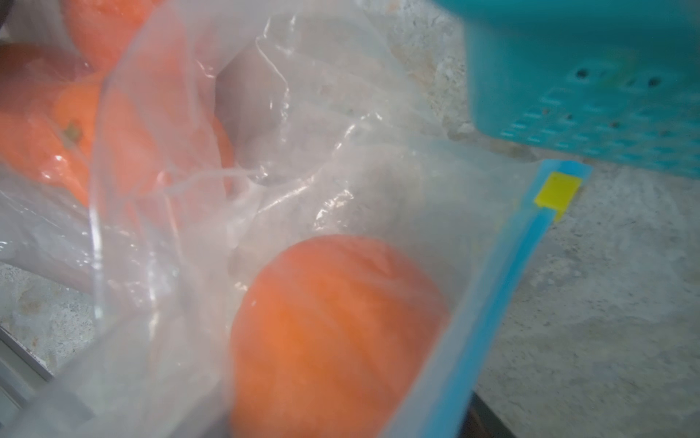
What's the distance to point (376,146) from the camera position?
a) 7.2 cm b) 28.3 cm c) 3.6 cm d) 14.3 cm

d) 14.3 cm

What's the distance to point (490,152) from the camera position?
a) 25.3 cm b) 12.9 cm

b) 12.9 cm

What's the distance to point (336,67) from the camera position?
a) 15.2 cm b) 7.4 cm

a) 15.2 cm

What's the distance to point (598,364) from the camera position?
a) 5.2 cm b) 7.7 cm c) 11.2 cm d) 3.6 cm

c) 11.2 cm

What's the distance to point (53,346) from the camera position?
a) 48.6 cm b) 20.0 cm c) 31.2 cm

b) 20.0 cm

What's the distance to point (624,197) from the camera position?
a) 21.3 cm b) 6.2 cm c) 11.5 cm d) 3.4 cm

c) 11.5 cm

